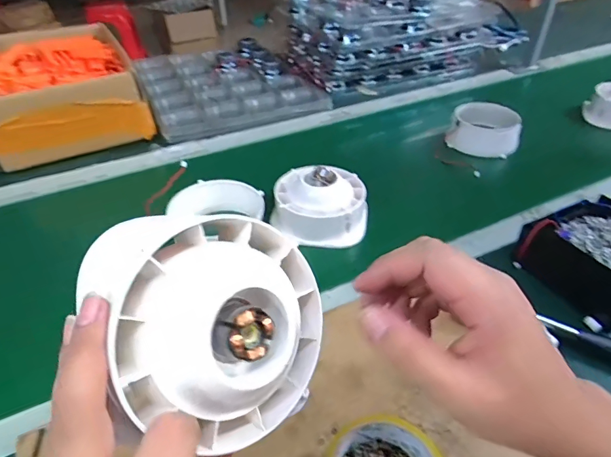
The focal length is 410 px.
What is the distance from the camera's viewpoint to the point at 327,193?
1.946 ft

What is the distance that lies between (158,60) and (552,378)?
114.2 centimetres

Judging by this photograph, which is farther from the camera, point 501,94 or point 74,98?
point 501,94

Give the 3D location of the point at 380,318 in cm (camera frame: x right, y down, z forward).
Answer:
(3.9, 4.7, 21.2)

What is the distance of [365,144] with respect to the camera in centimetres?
130.2

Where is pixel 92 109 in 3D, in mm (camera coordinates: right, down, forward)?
(-375, -209, 722)

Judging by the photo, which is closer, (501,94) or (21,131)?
(21,131)

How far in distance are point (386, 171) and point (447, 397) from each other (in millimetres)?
1162

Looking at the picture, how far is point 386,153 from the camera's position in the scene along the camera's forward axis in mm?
1279

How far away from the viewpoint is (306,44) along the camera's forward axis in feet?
3.470

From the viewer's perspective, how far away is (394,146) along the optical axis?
4.083ft

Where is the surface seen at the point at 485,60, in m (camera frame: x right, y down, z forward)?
(0.459, -0.429, 1.055)

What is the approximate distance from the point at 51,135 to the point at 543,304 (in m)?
0.804

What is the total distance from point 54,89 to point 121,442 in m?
0.677

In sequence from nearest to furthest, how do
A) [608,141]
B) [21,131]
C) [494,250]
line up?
[494,250]
[21,131]
[608,141]

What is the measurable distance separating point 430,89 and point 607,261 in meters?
0.647

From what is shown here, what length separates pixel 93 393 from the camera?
0.180 metres

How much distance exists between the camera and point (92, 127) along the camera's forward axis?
0.736m

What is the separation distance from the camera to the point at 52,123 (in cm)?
69.8

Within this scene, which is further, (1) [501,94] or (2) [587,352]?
(1) [501,94]

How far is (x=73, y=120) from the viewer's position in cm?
71.5

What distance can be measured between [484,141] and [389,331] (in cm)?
65.3

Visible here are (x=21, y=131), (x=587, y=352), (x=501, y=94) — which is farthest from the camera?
(x=501, y=94)
